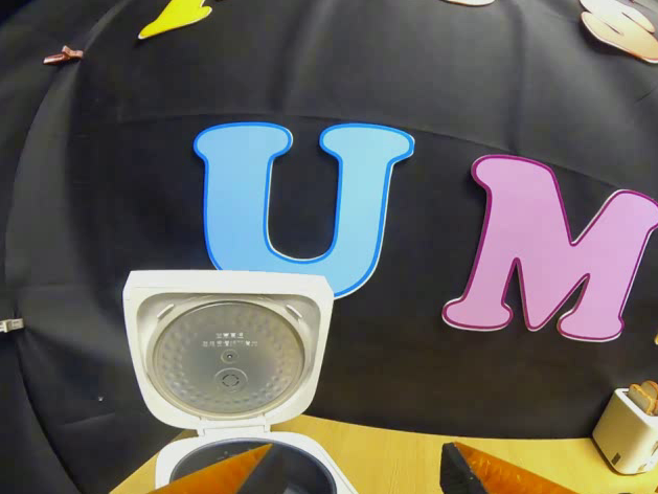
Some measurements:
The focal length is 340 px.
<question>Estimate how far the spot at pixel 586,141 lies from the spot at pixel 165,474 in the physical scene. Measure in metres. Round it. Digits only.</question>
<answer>0.79</answer>
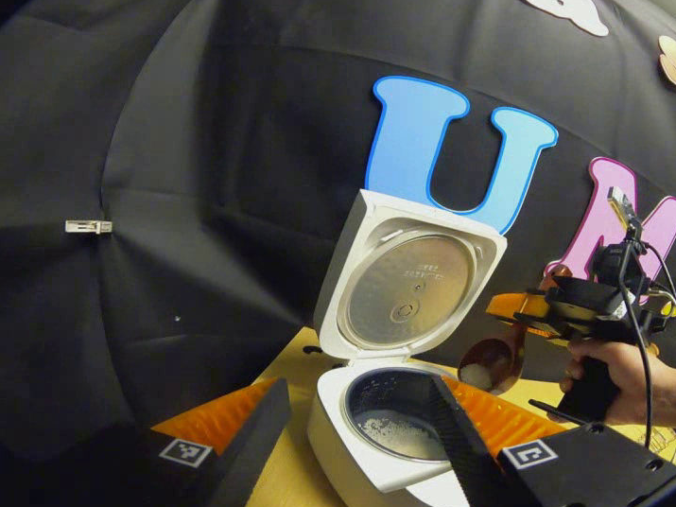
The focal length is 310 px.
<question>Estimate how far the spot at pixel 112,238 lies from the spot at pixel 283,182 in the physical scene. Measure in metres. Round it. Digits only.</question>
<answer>0.39</answer>
